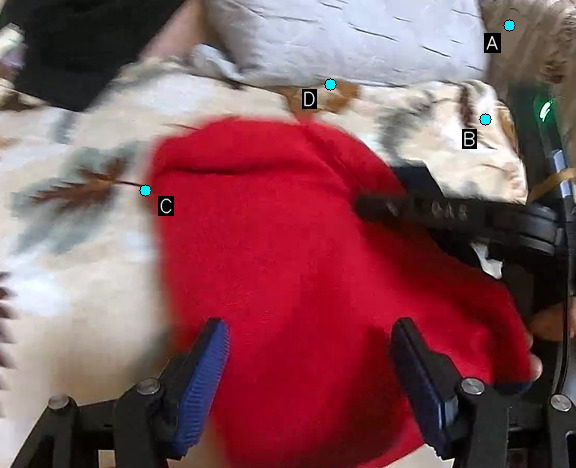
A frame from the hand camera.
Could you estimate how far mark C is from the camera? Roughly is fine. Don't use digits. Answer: Twenty-six centimetres
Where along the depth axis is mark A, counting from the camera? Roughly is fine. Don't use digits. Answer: Forty-five centimetres
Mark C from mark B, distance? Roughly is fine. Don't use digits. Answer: Fifty-two centimetres
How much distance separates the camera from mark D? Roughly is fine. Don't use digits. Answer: Forty-one centimetres
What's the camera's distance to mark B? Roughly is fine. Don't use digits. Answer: Forty-five centimetres
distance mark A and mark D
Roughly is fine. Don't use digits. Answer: Forty-six centimetres
